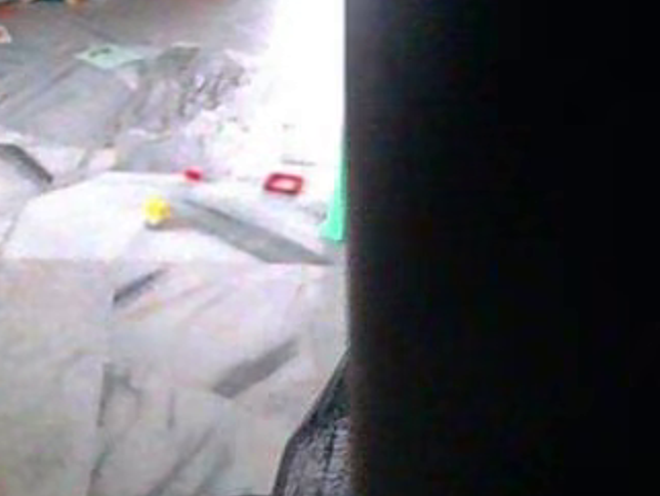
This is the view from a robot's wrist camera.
### camera to the surface at [70, 351] distance pls
Report lengths in m. Just the number.
1.27

### in the picture how much farther away the surface at [269, 376] is than the surface at [523, 228]
Report lengths in m. Just the number.
1.18

### Figure out the depth difference between the surface at [121, 275] and the closer surface at [244, 378]
Report lengths in m. Just the number.
0.19

### camera to the surface at [150, 355] distance pls
Report lengths in m. Just the number.
1.26

### The surface at [249, 406] and the surface at [244, 378]: distance, in m? Just the number.
0.06

### Checking: how far is the surface at [249, 406] from my camera right now, in m? Just the number.
1.19

